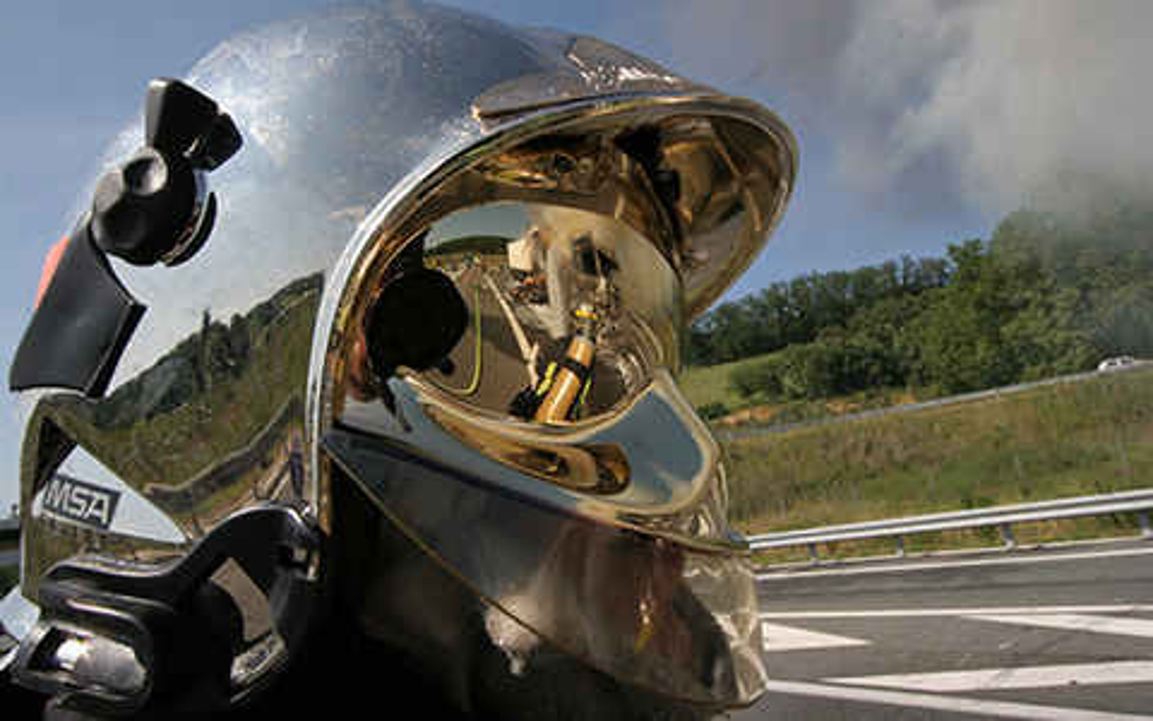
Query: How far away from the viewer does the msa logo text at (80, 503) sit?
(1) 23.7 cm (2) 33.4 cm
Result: 2
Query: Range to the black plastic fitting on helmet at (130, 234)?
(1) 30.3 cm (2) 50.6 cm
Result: 1
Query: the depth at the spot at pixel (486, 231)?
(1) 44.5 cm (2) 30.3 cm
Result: 2
